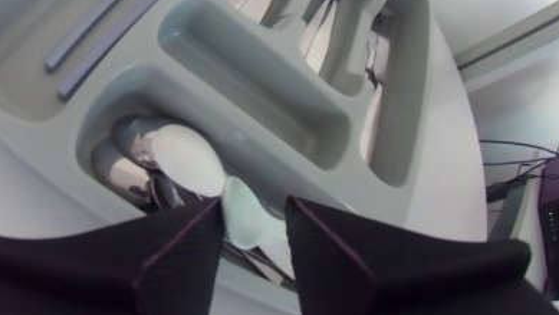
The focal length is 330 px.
In this photo, of pixel (x=506, y=108) and pixel (x=217, y=153), the one closer to the camera is pixel (x=217, y=153).
In this photo, of pixel (x=217, y=304) and pixel (x=507, y=271), the more distant one is pixel (x=217, y=304).
Looking through the camera, pixel (x=447, y=143) is about 0.367 m away.
Pixel (x=503, y=17) lies at roughly 0.577 m from the camera.
The estimated depth of pixel (x=309, y=181) from the camera is 0.174 m.
